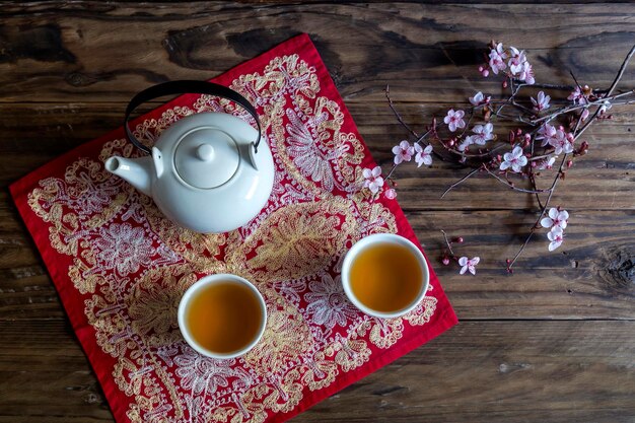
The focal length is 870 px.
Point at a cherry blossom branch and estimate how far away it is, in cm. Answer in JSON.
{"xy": [520, 139], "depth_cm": 85.0}
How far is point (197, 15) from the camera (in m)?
0.854
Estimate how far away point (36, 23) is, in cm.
84.6
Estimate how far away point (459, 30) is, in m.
0.864
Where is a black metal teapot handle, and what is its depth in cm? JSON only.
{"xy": [182, 90], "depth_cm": 70.0}
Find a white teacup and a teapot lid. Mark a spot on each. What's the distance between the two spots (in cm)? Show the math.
White teacup: at (222, 315), depth ≈ 80.4 cm
Teapot lid: at (206, 157), depth ≈ 71.3 cm
Offset across the image ≈ 14.1 cm
Depth offset = 80.4 − 71.3 = 9.1 cm
Straight-line distance = √(offset across the image² + depth offset²) = √(14.1² + 9.1²) = 16.8 cm
